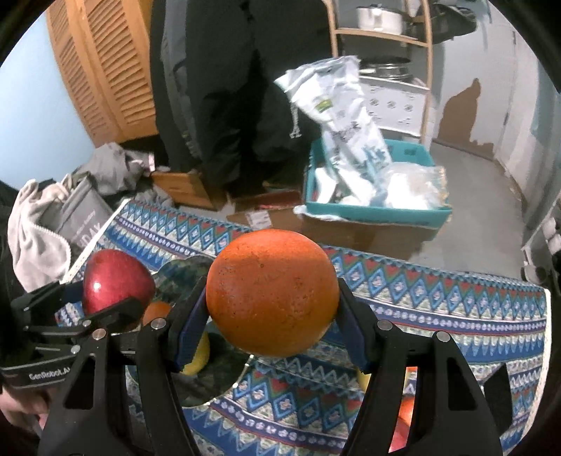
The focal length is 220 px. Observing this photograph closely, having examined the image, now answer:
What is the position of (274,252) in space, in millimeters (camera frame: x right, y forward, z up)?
(1, 92, -11)

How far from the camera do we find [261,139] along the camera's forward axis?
0.583 meters

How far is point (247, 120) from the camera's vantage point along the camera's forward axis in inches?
20.62

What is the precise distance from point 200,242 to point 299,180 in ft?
1.653

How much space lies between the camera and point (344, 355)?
241 millimetres

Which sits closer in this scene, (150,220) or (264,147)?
(150,220)

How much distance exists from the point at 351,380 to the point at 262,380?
11.8 centimetres

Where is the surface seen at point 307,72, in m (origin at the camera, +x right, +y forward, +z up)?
(0.074, 0.356, 0.317)

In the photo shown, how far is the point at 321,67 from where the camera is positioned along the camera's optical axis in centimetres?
36.4

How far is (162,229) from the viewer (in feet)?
1.468

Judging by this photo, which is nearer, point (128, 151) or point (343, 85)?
point (343, 85)

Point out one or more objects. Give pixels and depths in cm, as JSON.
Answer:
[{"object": "orange", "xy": [271, 293], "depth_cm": 8.1}, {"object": "teal crate", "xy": [377, 210], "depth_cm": 41.3}]

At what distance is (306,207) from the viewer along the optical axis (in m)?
0.472

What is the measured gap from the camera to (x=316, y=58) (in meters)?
0.441

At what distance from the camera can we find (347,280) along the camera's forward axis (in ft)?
0.991

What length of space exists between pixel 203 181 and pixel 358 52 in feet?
2.764

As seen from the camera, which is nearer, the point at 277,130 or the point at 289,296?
the point at 289,296

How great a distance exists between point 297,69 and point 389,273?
1.343 feet
